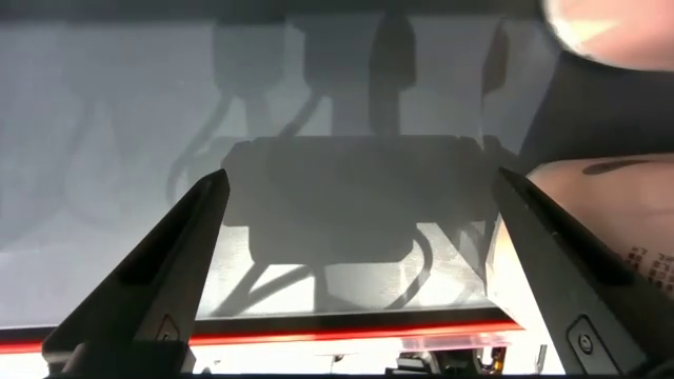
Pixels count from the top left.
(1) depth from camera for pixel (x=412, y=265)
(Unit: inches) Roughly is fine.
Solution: 6 inches
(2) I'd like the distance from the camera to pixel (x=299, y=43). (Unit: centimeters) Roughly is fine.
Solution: 14 centimeters
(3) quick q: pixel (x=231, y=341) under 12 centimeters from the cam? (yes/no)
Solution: no
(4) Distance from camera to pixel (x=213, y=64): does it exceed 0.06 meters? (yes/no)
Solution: yes
